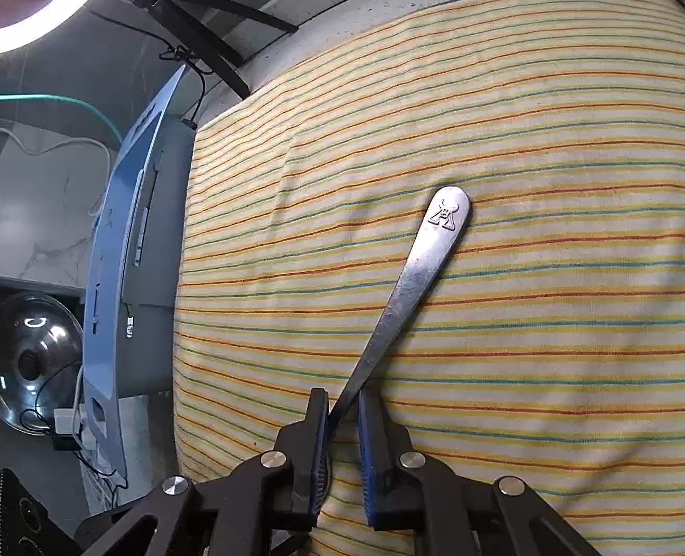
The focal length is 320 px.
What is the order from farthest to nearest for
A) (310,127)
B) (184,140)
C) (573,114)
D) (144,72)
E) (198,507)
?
(144,72) > (184,140) > (310,127) > (573,114) > (198,507)

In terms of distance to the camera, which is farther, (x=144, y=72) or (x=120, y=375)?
(x=144, y=72)

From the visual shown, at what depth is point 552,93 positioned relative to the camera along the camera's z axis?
92 mm

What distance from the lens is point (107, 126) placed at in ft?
1.40

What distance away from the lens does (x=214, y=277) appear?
196mm

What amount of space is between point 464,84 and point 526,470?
15.2 centimetres

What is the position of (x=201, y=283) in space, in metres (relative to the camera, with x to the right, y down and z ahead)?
(-0.095, 0.002, 0.203)

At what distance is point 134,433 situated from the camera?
317 millimetres

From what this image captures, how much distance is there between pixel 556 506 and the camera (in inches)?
2.56

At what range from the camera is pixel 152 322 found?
21.7 centimetres

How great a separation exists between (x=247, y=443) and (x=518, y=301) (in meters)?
0.15

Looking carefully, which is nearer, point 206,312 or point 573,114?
point 573,114

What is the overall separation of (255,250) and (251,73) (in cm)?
28.1

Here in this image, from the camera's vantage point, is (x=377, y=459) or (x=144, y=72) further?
(x=144, y=72)

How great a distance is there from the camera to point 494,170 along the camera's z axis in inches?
4.11

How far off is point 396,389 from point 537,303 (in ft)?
0.19

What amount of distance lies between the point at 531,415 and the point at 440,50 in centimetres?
16.6

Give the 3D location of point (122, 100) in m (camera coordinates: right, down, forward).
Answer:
(-0.354, -0.304, 0.375)

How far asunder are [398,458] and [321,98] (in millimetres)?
184

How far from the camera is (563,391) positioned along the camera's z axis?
7.6cm

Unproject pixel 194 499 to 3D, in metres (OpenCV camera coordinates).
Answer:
(-0.037, 0.053, 0.059)

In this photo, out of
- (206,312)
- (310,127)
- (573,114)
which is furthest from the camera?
(206,312)

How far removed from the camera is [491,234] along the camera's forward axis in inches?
4.00
